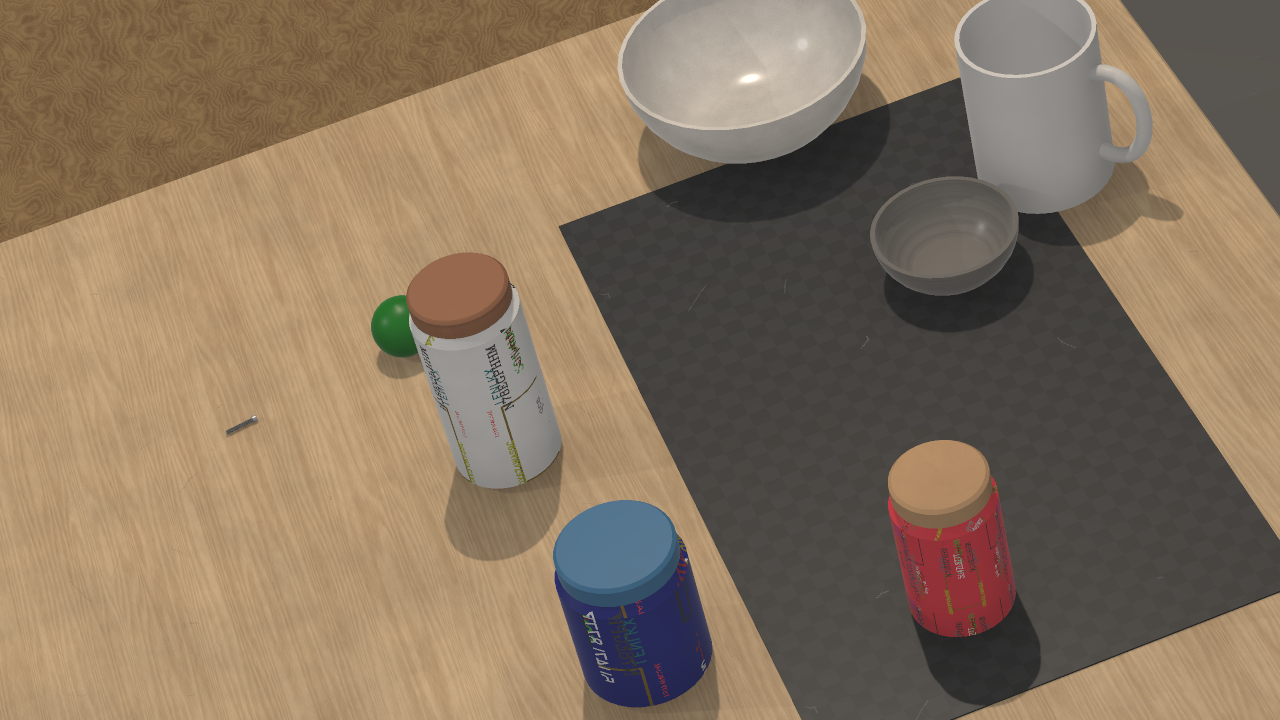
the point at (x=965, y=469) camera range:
6.2 feet
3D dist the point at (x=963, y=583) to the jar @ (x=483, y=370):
1.0 feet
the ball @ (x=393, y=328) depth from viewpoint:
7.2 feet
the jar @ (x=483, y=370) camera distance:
6.7 feet
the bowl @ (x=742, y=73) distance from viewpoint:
7.7 feet
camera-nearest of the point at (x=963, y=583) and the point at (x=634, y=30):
The point at (x=963, y=583)
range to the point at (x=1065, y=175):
7.1 feet
